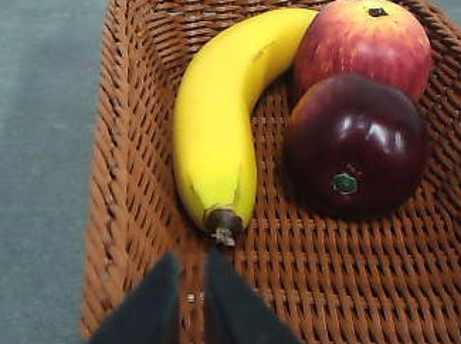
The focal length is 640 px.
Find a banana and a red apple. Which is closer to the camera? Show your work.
Banana: at (214, 164), depth ≈ 26.7 cm
Red apple: at (369, 37), depth ≈ 31.9 cm
Depths: 26.7 < 31.9
Answer: banana
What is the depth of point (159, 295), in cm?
10.2
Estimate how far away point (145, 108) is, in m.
0.308
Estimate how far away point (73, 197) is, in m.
0.316
